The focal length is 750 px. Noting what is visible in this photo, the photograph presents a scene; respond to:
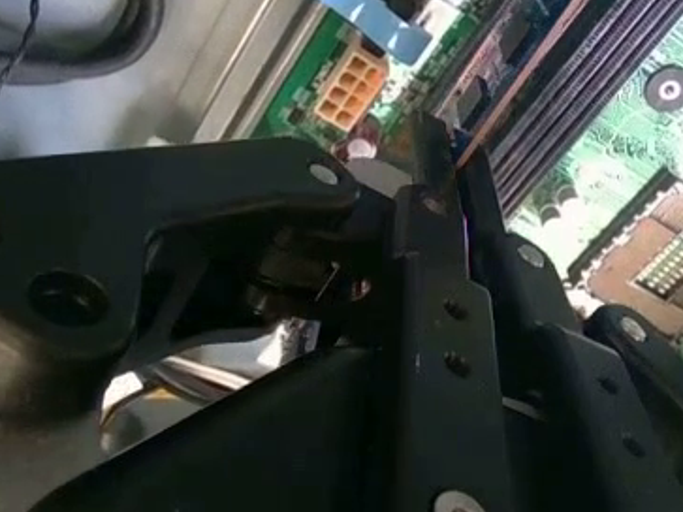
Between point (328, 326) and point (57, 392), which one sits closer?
point (57, 392)

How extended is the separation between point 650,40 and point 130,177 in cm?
12.5

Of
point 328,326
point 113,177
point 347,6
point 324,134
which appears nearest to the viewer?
point 113,177

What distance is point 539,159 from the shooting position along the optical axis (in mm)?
181

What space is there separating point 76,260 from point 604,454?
57 mm

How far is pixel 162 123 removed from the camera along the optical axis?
0.204m

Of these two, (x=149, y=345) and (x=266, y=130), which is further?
(x=266, y=130)

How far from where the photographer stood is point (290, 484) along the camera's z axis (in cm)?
7.1

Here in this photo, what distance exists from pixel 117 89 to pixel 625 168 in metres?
0.135

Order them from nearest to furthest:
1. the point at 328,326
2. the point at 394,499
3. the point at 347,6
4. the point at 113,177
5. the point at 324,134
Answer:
the point at 394,499 → the point at 113,177 → the point at 328,326 → the point at 347,6 → the point at 324,134

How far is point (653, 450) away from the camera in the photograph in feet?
0.268

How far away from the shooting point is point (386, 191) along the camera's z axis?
4.95 inches

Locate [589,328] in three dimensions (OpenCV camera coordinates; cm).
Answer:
(3.9, 1.1, 11.5)

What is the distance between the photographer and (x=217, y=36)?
18.9 cm

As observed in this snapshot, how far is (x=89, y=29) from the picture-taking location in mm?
191

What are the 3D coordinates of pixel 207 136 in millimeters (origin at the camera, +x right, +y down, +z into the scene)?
(-36, -32, 202)

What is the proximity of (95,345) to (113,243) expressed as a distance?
14 millimetres

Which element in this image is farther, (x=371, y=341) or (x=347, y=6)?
(x=347, y=6)

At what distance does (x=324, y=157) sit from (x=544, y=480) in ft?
0.196

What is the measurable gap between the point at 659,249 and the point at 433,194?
102 millimetres

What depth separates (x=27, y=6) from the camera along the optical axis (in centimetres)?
19.0

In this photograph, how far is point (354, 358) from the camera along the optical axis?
0.293 feet

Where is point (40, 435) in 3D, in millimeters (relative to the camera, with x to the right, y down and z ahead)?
(-27, 16, 71)
